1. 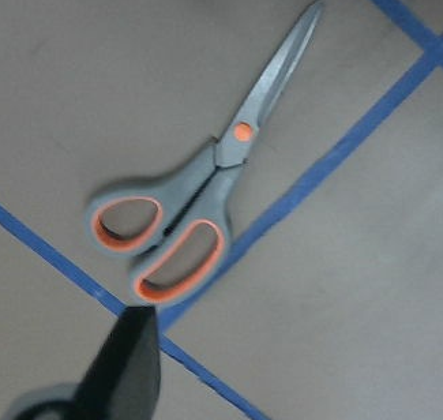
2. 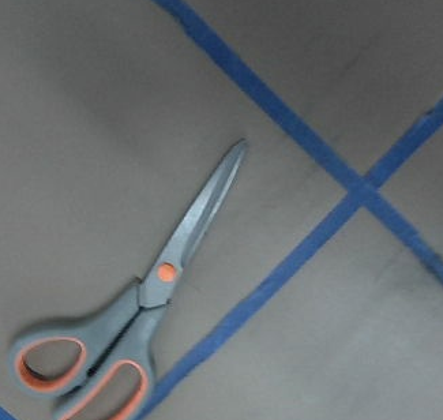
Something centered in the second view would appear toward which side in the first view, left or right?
right
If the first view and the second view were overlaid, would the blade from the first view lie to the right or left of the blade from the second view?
right
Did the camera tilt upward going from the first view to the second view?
yes
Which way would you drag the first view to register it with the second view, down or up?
down
